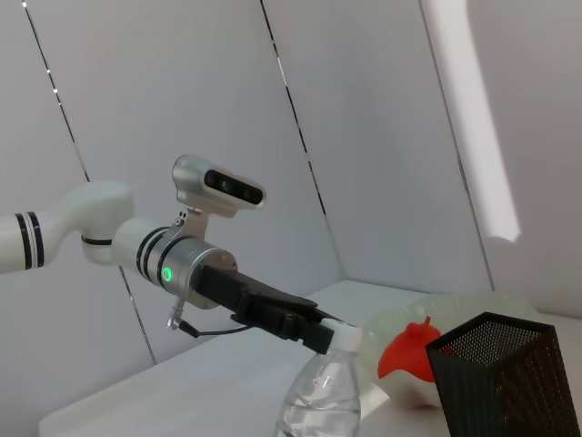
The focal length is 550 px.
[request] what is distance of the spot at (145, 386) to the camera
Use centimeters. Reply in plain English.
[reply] Relative to the camera, the spot at (145, 386) sits at a depth of 87.7 centimeters.
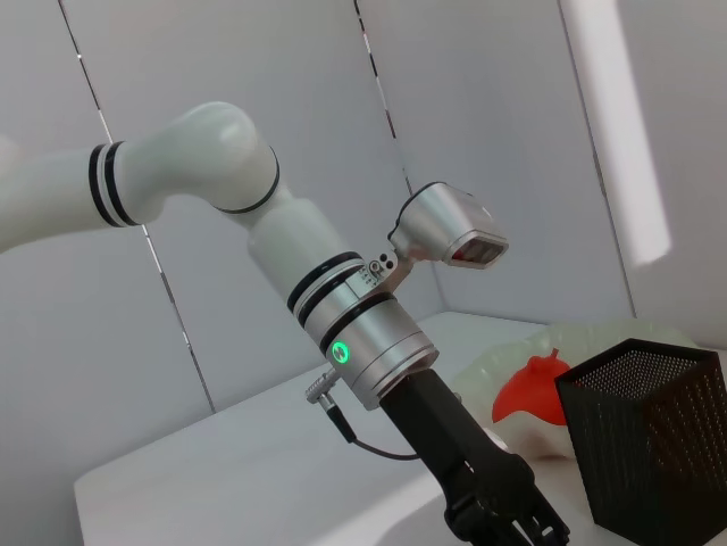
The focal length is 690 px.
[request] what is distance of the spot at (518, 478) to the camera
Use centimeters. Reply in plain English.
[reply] Relative to the camera, the spot at (518, 478) sits at a depth of 38.2 centimeters.
